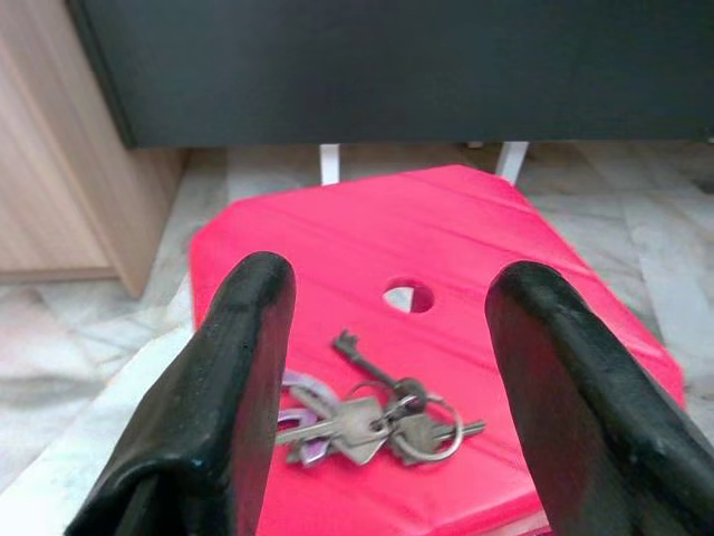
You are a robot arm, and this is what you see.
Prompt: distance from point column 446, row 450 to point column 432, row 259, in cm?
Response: 13.6

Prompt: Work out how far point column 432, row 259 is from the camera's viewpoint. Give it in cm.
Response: 30.6

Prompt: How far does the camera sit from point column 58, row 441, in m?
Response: 0.647

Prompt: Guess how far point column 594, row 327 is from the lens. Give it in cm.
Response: 7.2

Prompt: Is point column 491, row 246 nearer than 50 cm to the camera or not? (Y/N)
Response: Y

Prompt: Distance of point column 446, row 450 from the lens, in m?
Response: 0.202

